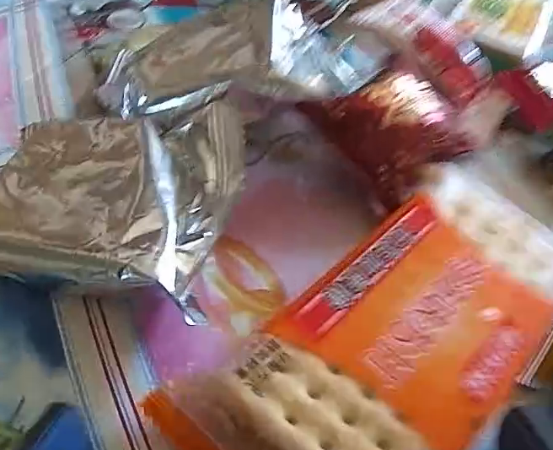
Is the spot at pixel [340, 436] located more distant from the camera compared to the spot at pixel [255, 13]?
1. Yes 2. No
2
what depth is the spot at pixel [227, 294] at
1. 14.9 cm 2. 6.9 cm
1
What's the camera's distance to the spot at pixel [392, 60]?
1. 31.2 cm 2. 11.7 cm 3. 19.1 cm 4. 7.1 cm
3
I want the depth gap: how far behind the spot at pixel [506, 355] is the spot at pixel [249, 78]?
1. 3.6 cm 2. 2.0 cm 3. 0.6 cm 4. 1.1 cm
1
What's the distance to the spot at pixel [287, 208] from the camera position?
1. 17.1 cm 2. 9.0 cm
1
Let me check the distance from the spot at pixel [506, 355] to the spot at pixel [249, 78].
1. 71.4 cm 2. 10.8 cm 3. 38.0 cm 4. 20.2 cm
2
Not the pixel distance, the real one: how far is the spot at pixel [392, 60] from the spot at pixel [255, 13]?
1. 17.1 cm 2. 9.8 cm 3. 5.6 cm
3
